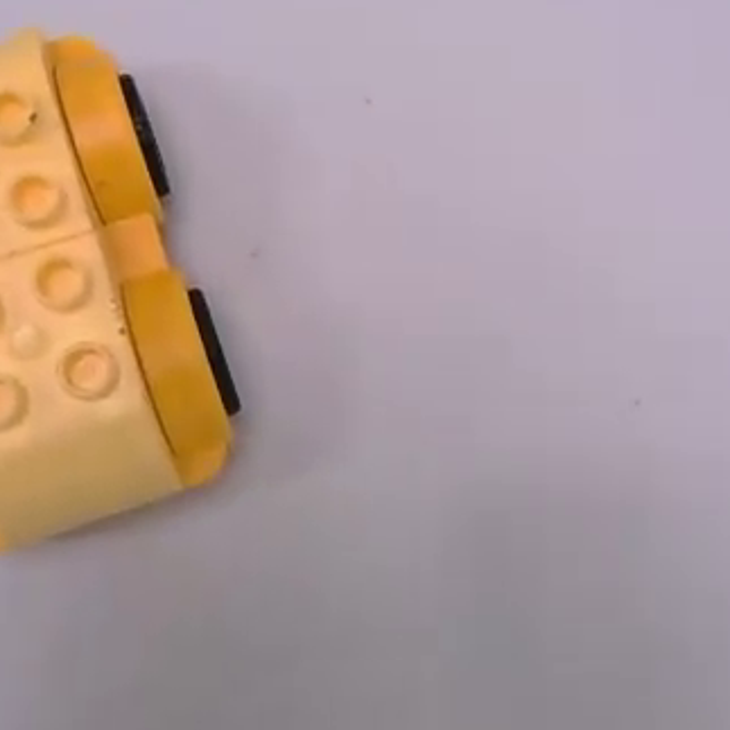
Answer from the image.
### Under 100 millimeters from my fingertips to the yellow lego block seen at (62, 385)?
yep

